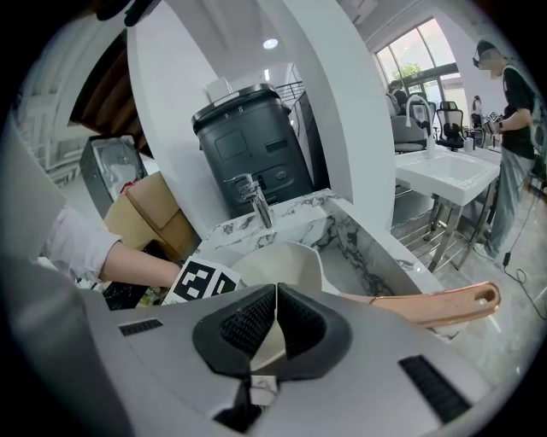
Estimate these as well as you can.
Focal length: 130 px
What's the range from the camera to the point at (269, 179) in centimeters?
72.5

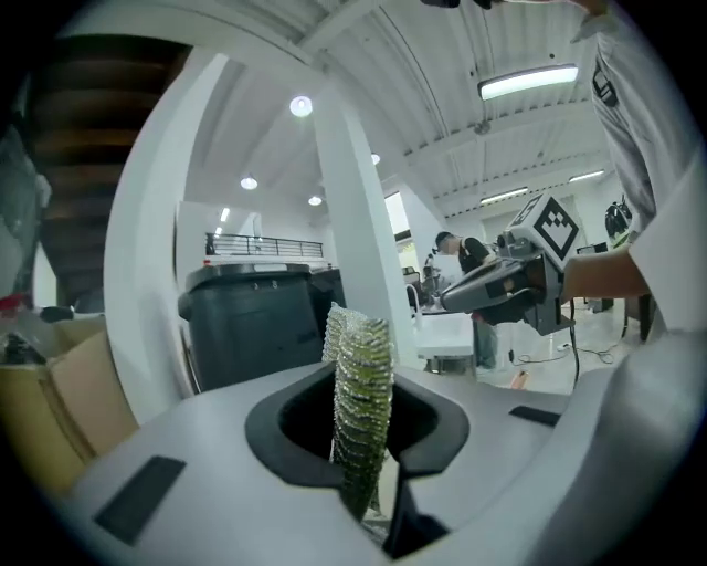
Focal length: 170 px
What's the range from the camera to the scrubber located at (363, 404) in centimeters?
6.9

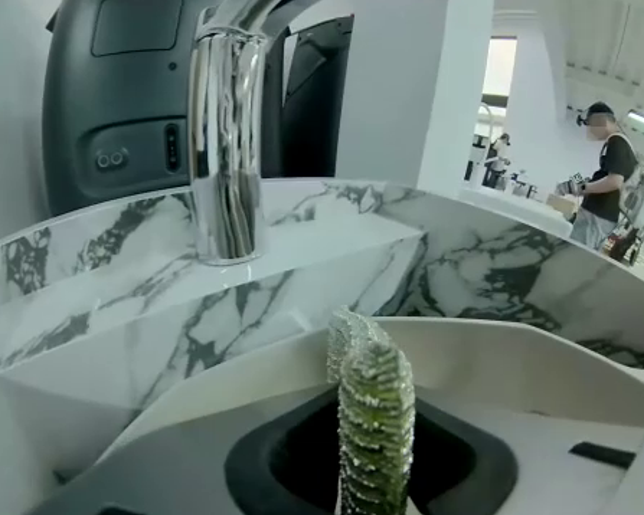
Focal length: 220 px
What's the range from the camera to the point at (311, 240) in centimeters?
18.3

